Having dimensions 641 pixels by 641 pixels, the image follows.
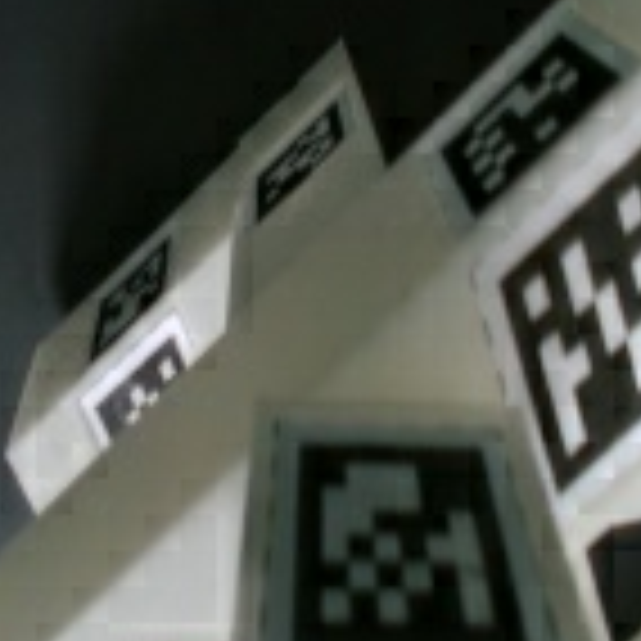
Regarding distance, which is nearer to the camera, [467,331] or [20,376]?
[467,331]

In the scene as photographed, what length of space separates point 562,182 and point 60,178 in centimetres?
13.7

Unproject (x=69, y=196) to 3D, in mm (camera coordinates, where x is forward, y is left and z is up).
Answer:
(185, 65, 18)

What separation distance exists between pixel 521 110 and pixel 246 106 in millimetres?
97

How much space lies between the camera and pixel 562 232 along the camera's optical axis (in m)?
0.089

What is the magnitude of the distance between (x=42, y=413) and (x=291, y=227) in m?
0.071

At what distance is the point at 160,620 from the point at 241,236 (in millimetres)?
55

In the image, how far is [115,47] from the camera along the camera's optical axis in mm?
178

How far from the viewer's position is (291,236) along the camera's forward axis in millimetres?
128

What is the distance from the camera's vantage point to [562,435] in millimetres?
94

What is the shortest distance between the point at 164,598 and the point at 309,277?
3.2 centimetres

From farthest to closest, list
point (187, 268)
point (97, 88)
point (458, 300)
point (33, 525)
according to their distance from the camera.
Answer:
1. point (97, 88)
2. point (187, 268)
3. point (33, 525)
4. point (458, 300)

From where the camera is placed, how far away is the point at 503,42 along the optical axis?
180 mm

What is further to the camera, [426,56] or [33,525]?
[426,56]

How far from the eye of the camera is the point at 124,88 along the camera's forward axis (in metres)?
0.180

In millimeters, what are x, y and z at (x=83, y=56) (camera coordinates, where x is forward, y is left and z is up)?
(178, 59, 37)

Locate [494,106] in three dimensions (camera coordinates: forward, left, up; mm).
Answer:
(103, -25, 18)

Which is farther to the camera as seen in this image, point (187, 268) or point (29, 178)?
point (29, 178)

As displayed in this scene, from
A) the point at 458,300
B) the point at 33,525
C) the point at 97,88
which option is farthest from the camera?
the point at 97,88

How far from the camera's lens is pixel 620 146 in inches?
3.44

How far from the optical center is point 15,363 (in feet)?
0.639

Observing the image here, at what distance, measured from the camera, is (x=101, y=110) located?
181 mm

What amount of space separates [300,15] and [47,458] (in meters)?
0.084
